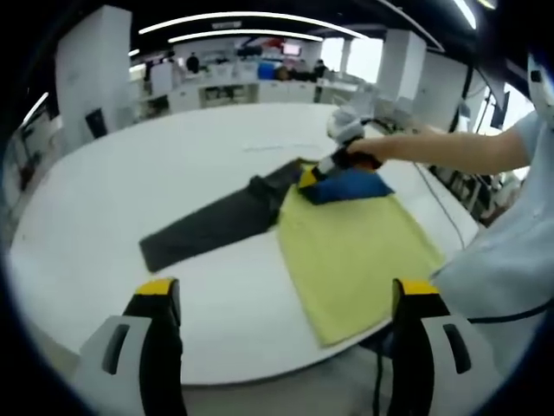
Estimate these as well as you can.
<question>What's nearer the camera in this picture, the shared shirt near (x=346, y=243) or the bench near (x=130, y=173)?</question>
<answer>It's the shared shirt.</answer>
<question>How big is the depth gap between point (x=163, y=143) and point (x=425, y=231)?</question>
<answer>Point (x=163, y=143) is farther by 22.2 centimetres.</answer>
<question>Point (x=320, y=263) is how far from the camera?</question>
<answer>It's about 30.4 centimetres away.</answer>
<question>Please compute the straight-line distance between point (x=231, y=250) and the shared shirt near (x=346, y=243).</question>
<answer>The distance is about 21.7 centimetres.</answer>
<question>Let me check the distance from the bench near (x=130, y=173) to point (x=425, y=231).</question>
<answer>I'd say 90.0 centimetres.</answer>
